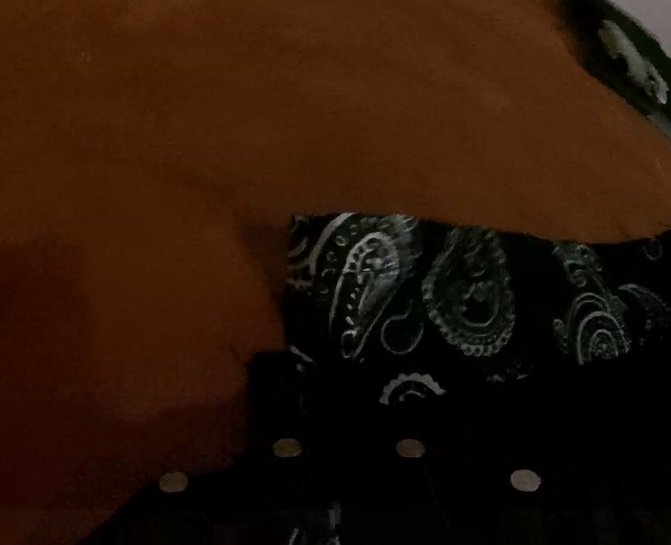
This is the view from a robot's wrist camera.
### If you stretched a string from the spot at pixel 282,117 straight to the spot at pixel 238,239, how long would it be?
about 6.6 cm

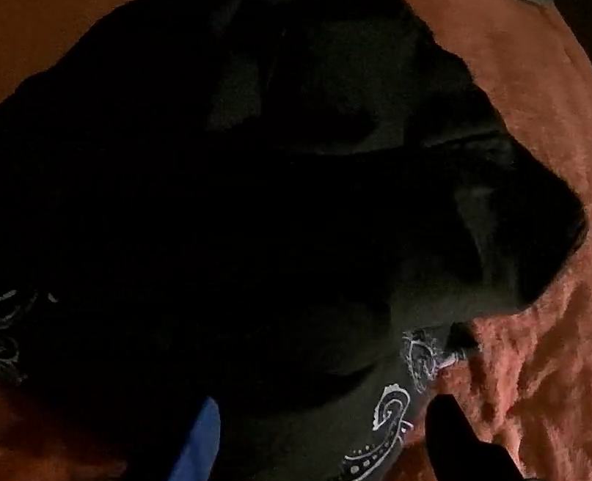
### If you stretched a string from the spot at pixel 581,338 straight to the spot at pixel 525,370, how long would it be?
about 8.3 cm

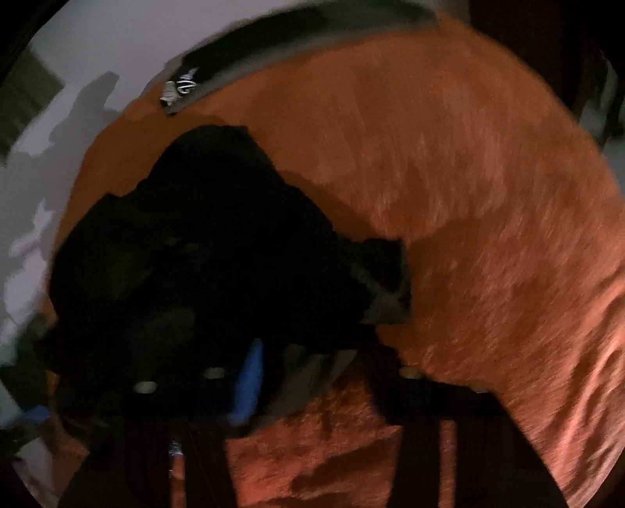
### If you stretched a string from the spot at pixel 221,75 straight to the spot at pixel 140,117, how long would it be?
about 28.7 cm

